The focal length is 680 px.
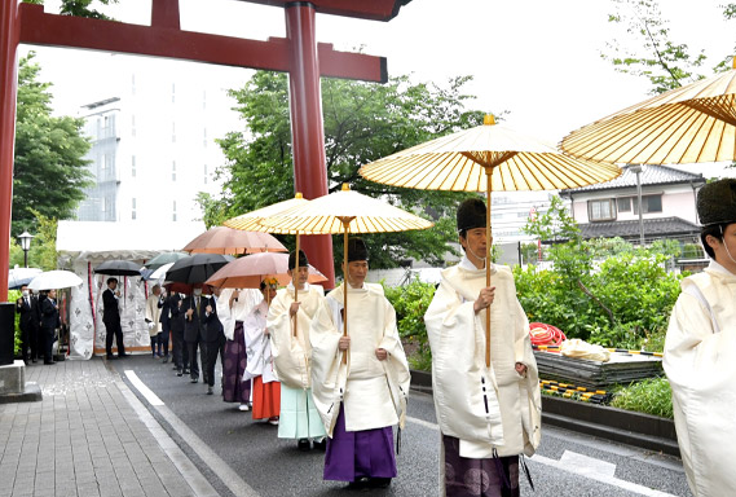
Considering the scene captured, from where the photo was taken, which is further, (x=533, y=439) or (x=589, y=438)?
(x=589, y=438)

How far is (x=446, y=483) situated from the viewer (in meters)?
4.41

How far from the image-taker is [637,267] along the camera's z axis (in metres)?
11.0

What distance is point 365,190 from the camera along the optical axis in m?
19.3

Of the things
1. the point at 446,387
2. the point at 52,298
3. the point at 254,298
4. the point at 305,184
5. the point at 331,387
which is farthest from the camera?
the point at 52,298

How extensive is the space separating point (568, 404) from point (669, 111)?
5.29m

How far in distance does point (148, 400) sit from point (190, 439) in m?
3.42

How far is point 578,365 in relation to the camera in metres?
8.44

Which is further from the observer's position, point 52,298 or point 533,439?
point 52,298

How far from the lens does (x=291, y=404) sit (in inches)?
287

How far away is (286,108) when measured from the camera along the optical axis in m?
19.2

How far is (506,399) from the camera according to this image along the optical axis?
4333mm

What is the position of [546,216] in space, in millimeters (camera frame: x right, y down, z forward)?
(3043, -550, 11633)

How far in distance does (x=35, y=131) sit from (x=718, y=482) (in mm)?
31584

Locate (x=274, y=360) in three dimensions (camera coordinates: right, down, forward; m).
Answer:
(-0.99, 1.18, 7.25)

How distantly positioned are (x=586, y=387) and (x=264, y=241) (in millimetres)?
5292

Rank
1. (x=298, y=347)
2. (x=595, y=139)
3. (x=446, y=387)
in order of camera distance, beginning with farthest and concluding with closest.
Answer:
1. (x=298, y=347)
2. (x=446, y=387)
3. (x=595, y=139)

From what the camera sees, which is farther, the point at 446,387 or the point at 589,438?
the point at 589,438

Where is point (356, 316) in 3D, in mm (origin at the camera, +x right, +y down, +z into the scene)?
(-102, 574, 5807)

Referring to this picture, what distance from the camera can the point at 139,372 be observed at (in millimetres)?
15325

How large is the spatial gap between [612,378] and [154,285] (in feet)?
47.0

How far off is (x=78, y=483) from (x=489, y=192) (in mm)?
4442

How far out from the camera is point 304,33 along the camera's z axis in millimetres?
12652
